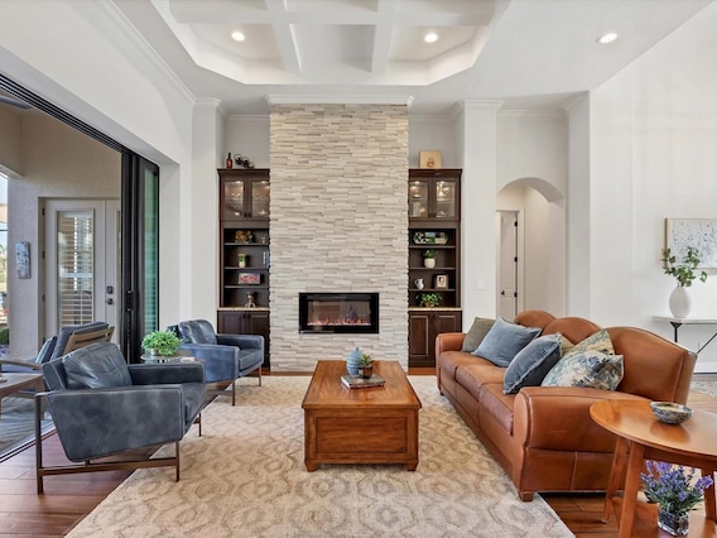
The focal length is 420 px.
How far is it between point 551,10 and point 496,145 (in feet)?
7.91

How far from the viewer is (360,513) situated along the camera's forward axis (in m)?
2.28

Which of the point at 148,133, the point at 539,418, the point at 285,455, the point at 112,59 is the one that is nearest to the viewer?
the point at 539,418

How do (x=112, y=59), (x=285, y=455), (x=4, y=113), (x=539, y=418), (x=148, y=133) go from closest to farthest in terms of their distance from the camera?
(x=539, y=418)
(x=285, y=455)
(x=112, y=59)
(x=148, y=133)
(x=4, y=113)

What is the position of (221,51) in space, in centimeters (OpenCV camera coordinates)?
(-158, -250, 479)

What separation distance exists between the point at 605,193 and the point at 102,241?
6689 millimetres

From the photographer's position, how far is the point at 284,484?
258cm

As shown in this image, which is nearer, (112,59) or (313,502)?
(313,502)

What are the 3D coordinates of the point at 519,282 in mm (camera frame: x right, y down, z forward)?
(2821, 233, 7426)

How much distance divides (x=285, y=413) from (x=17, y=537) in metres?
2.06

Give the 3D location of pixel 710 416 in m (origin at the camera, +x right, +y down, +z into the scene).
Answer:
(1.69, 0.71, 2.06)

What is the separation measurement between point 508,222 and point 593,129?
2421 mm

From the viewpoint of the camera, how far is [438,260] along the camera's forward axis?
618 centimetres

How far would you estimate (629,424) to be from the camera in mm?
1926

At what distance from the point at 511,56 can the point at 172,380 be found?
4447 millimetres

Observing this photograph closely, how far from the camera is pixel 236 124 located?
19.9ft

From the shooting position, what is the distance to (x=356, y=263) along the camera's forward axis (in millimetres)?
5626

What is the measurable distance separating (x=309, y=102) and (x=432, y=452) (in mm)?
4460

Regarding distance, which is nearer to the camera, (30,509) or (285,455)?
(30,509)

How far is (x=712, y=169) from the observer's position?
222 inches

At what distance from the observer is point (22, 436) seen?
3.33m

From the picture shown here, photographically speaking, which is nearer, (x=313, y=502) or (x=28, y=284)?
(x=313, y=502)

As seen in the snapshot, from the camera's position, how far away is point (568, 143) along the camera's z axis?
5869 mm
